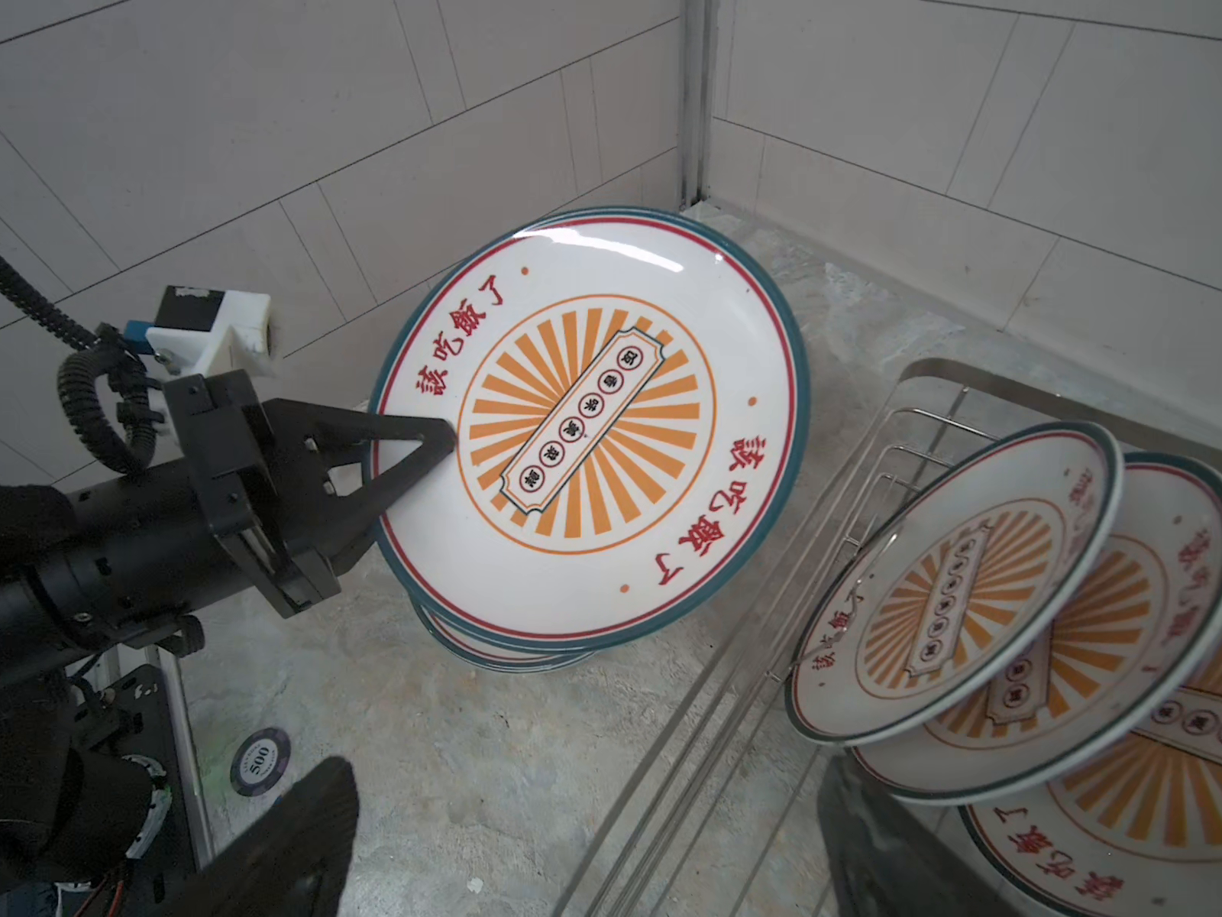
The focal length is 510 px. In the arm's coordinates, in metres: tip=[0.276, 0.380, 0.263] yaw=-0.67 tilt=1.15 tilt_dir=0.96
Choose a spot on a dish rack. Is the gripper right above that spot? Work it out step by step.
Dish rack: pixel (704, 842)
Spot straight below the gripper: (634, 890)
Offset right in the picture: about 0.041 m
Offset up in the picture: about 0.020 m
Picture right, in the arm's axes = (cos(yaw), sin(yaw)) = (cos(-0.67), sin(-0.67)) = (0.784, -0.621)
Picture up, in the arm's axes = (-sin(yaw), cos(yaw)) = (0.621, 0.784)
Move = offset right * picture right + offset up * picture up = 0.041 * (0.784, -0.621) + 0.020 * (0.621, 0.784) = (0.045, -0.010) m
Goal = tip + move = (0.276, 0.380) + (0.045, -0.010) = (0.321, 0.370) m
Length of the move = sqrt(0.045^2 + (-0.010)^2) = 0.046 m
Lined up (within 0.02 m)? 0.046 >= 0.02, so no
